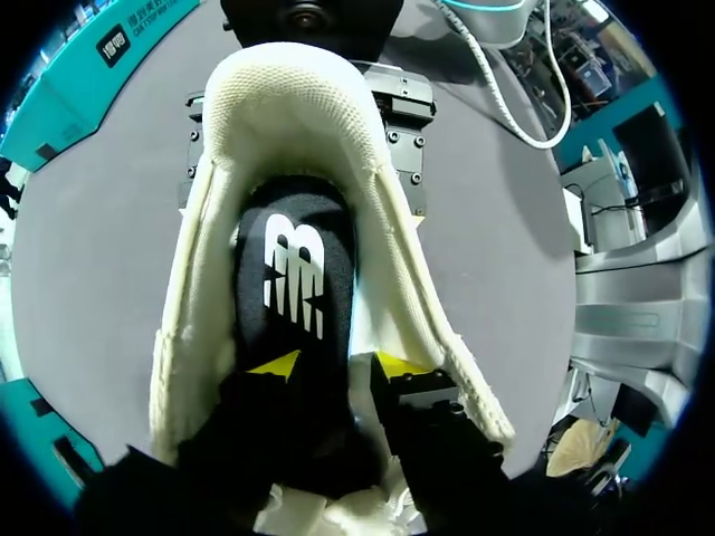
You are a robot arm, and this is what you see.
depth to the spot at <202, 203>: 64 mm
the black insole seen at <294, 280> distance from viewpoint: 105 mm
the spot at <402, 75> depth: 85 mm
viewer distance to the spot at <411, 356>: 89 mm
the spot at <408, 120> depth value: 99 mm
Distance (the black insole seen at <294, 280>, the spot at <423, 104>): 107 mm
